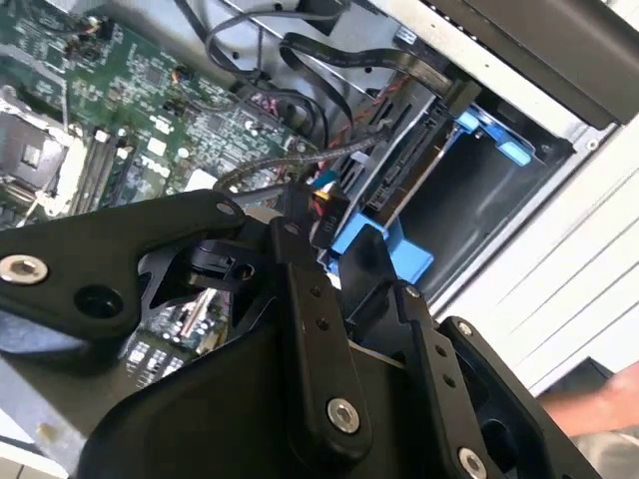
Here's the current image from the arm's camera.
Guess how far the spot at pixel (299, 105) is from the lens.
313 mm
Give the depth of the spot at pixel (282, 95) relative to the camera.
307 mm
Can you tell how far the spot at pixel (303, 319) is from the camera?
81 mm
